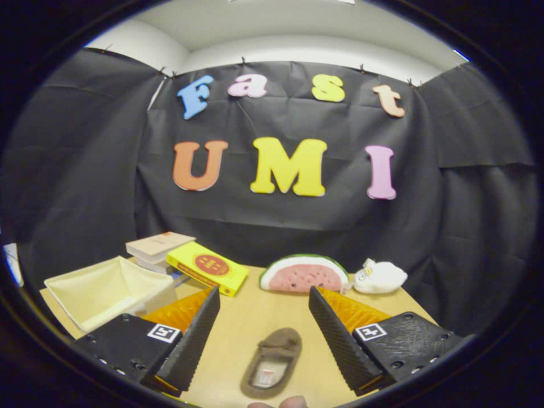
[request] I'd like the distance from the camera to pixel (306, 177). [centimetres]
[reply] It's about 84.7 cm away.
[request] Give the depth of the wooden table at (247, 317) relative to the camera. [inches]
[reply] It's about 15.5 in away.
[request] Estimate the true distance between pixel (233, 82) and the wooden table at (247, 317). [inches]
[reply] It comes to 52.0 in.
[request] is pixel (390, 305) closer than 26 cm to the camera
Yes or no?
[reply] no
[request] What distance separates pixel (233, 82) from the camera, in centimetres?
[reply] Close to 87.0 cm.
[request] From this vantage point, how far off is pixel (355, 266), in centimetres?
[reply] That's 82.8 cm.
